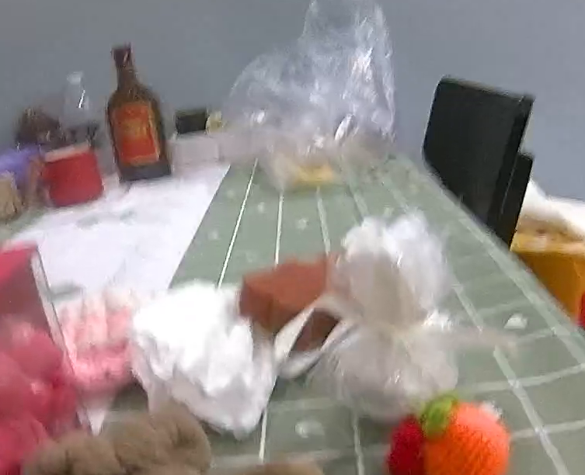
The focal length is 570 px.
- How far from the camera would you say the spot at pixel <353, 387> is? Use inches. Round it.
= 11
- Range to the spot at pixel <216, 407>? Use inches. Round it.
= 12
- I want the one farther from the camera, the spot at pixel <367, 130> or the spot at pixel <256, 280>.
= spot at pixel <367, 130>
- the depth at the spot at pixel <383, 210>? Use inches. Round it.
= 26
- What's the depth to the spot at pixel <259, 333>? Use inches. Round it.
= 14
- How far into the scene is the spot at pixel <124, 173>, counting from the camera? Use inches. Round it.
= 40
